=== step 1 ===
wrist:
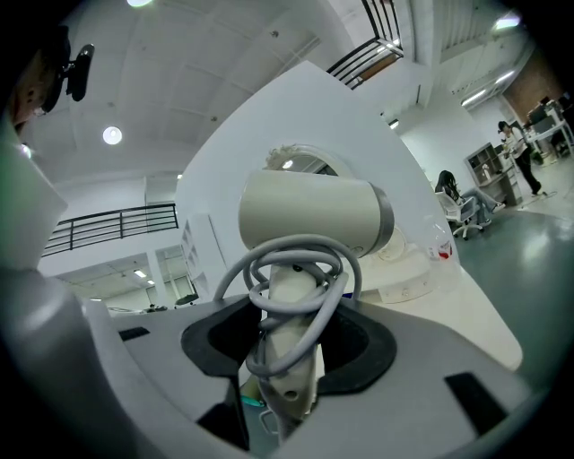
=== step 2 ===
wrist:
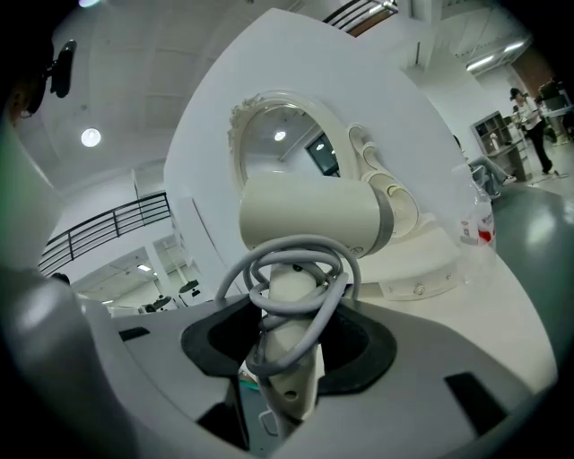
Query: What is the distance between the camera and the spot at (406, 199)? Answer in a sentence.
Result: That's 256 millimeters.
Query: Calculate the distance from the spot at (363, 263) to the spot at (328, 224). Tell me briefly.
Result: Estimated: 319 millimeters.
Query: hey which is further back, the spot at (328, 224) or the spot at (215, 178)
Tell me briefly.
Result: The spot at (215, 178), I'd say.
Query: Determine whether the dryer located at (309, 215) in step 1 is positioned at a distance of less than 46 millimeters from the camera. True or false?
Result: false
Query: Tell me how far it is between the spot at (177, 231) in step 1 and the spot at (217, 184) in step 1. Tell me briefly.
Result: Close to 2689 millimeters.
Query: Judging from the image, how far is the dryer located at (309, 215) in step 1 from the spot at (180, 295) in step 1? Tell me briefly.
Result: Approximately 6820 millimeters.
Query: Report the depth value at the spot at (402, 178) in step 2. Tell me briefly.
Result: Estimated at 250 millimeters.
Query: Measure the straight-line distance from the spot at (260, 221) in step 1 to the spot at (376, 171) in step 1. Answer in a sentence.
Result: My estimate is 539 millimeters.
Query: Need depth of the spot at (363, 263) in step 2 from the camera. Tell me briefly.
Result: 335 millimeters from the camera.
